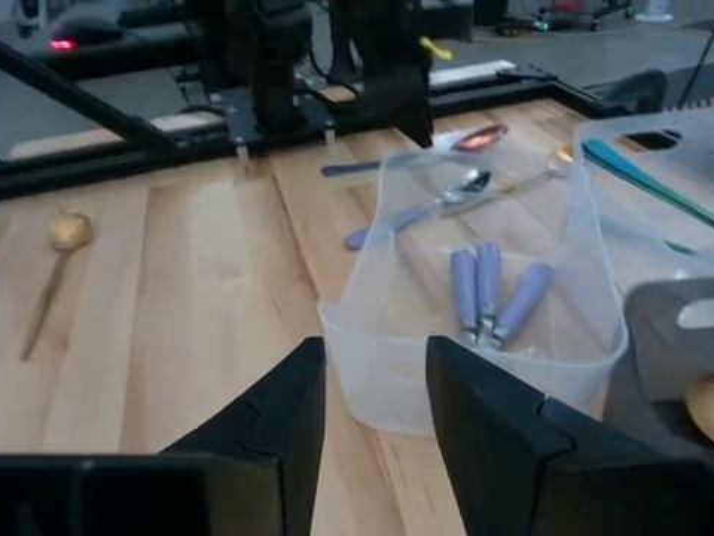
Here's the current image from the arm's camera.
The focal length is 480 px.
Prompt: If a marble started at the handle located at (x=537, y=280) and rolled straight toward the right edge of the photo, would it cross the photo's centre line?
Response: no

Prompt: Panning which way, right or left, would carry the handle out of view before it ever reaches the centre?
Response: left

